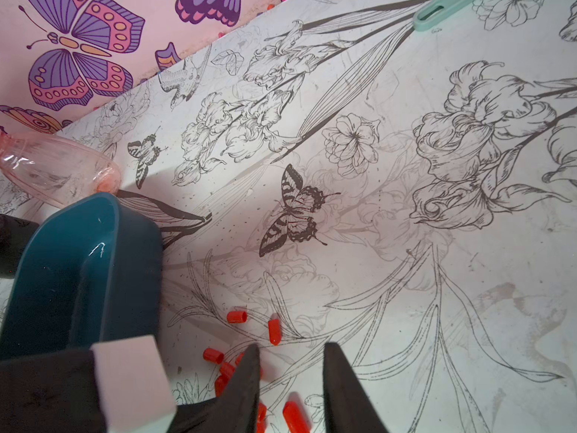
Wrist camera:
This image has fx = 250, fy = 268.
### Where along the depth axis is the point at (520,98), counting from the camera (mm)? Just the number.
191

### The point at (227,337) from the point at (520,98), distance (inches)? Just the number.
12

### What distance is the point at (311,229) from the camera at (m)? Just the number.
0.23

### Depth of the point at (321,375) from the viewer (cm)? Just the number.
19

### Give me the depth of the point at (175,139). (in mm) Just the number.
354

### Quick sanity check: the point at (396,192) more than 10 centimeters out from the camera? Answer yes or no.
Yes.

